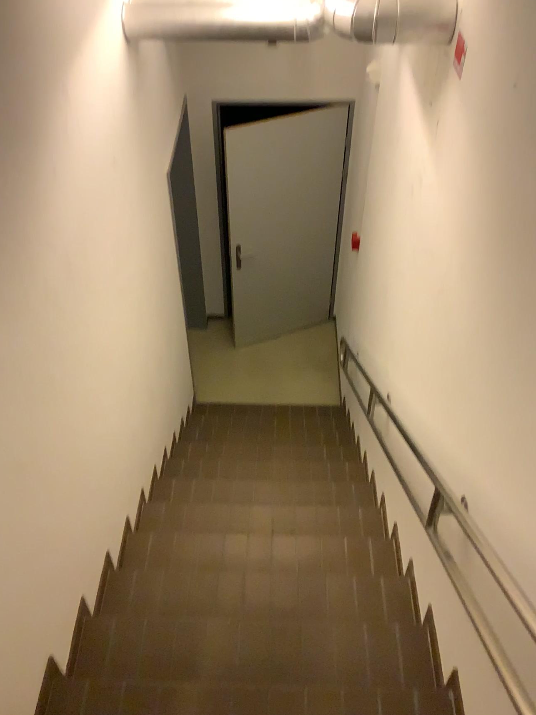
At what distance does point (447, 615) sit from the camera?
1.96 metres

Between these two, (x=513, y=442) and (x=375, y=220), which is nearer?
(x=513, y=442)

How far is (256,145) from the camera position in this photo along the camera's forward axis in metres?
4.63

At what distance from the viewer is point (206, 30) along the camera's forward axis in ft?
8.76

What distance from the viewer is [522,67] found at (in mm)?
1447

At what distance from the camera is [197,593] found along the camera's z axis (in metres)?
2.48

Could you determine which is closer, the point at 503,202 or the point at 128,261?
the point at 503,202

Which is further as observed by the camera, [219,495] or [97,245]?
[219,495]

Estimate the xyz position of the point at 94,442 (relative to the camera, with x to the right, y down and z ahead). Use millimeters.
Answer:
(-628, 310, 2392)

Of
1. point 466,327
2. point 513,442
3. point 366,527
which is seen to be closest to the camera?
point 513,442

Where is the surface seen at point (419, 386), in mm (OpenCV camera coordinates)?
(565, 109, 2466)

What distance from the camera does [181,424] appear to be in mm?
4632

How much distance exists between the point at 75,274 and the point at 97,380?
44 centimetres

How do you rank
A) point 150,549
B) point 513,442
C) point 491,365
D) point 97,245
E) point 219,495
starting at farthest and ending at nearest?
point 219,495 → point 150,549 → point 97,245 → point 491,365 → point 513,442

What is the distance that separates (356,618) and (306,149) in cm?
351

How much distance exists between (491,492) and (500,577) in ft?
0.64

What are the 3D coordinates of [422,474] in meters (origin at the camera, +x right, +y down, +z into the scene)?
(0.56, 0.42, 2.38)

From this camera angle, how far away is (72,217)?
211 cm

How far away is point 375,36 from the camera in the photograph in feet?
6.94

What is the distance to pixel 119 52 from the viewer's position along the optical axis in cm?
275

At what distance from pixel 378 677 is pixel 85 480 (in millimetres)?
1148

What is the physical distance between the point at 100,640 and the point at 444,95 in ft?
6.84

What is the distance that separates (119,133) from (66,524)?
161 cm
